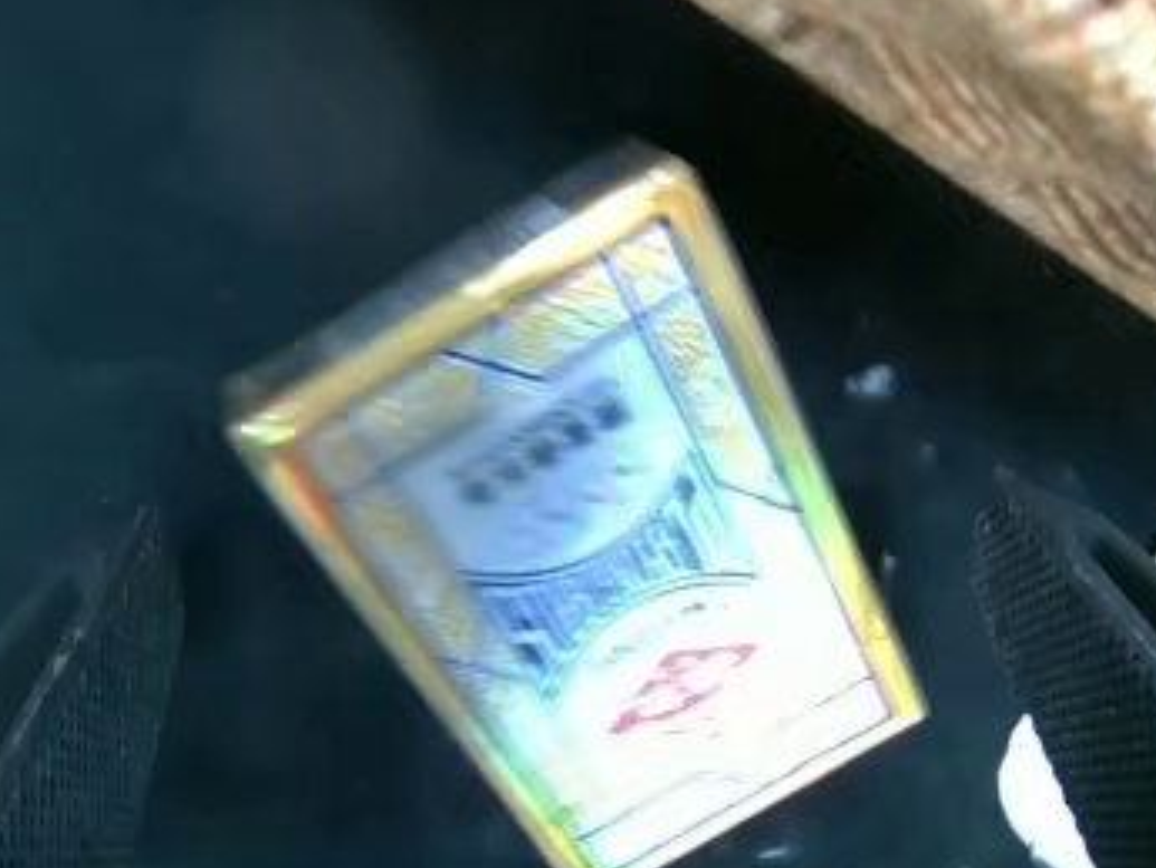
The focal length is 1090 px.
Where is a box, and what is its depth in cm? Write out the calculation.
Location: (527, 450)
Edge pixels: (396, 658), (794, 416)
Apparent span = sqrt((794 - 396)^2 + (658 - 416)^2) = 466 px
Actual span ≈ 6.0 cm
Depth = focal length * actual span / apparent span = 1090 * 6.0 / 466 = 14.0 cm
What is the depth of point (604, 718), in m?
0.155
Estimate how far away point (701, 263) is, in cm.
12.7
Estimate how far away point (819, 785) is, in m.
0.192
